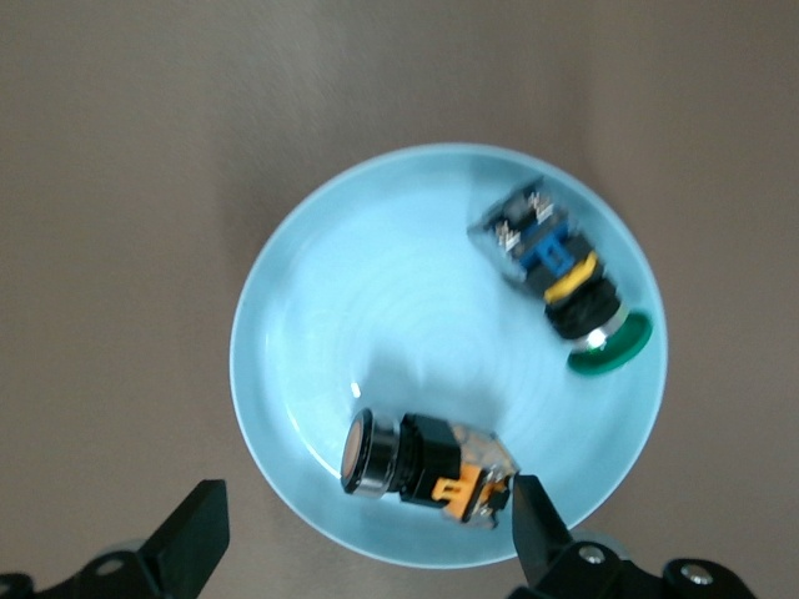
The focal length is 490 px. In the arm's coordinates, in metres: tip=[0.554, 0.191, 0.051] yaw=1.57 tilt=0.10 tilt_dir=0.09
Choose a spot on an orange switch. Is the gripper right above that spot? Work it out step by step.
Orange switch: at (417, 461)
Going straight down, the gripper lands at: (376, 454)
Error right in the image ≈ 0.017 m
Error up in the image ≈ -0.007 m
Image right, in the arm's axes = (cos(yaw), sin(yaw)) = (cos(1.57), sin(1.57)) = (0.001, 1.000)
Image up, in the arm's axes = (-sin(yaw), cos(yaw)) = (-1.000, 0.001)
Move = error right · image right + error up · image up = 0.017 · (0.001, 1.000) + (-0.007) · (-1.000, 0.001) = (0.007, 0.017) m
Target = tip + move = (0.554, 0.191) + (0.007, 0.017) = (0.561, 0.208) m
Distance to move = √(0.007² + 0.017²) = 0.018 m
Lined up (within 0.02 m)? 0.018 < 0.02, so yes
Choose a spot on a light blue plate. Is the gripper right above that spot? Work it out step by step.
Light blue plate: at (376, 287)
Going straight down, the gripper lands at: (376, 454)
Error right in the image ≈ 0.000 m
Error up in the image ≈ 0.059 m
Image right, in the arm's axes = (cos(yaw), sin(yaw)) = (cos(1.57), sin(1.57)) = (0.001, 1.000)
Image up, in the arm's axes = (-sin(yaw), cos(yaw)) = (-1.000, 0.001)
Move = error right · image right + error up · image up = 0.000 · (0.001, 1.000) + 0.059 · (-1.000, 0.001) = (-0.059, 0.000) m
Target = tip + move = (0.554, 0.191) + (-0.059, 0.000) = (0.495, 0.191) m
Distance to move = √((-0.059)² + 0.000²) = 0.059 m
Lined up (within 0.02 m)? 0.059 ≥ 0.02, so no
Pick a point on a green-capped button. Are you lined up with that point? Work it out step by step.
Green-capped button: at (567, 280)
Going straight down, the gripper lands at: (376, 454)
Error right in the image ≈ 0.073 m
Error up in the image ≈ 0.066 m
Image right, in the arm's axes = (cos(yaw), sin(yaw)) = (cos(1.57), sin(1.57)) = (0.001, 1.000)
Image up, in the arm's axes = (-sin(yaw), cos(yaw)) = (-1.000, 0.001)
Move = error right · image right + error up · image up = 0.073 · (0.001, 1.000) + 0.066 · (-1.000, 0.001) = (-0.066, 0.073) m
Target = tip + move = (0.554, 0.191) + (-0.066, 0.073) = (0.488, 0.264) m
Distance to move = √((-0.066)² + 0.073²) = 0.098 m
Lined up (within 0.02 m)? 0.098 ≥ 0.02, so no
